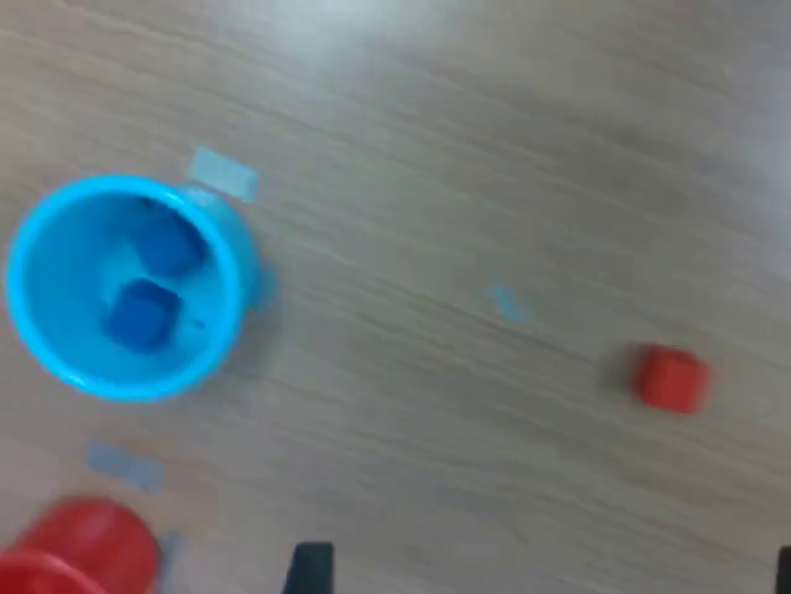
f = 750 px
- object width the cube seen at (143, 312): 0.031 m
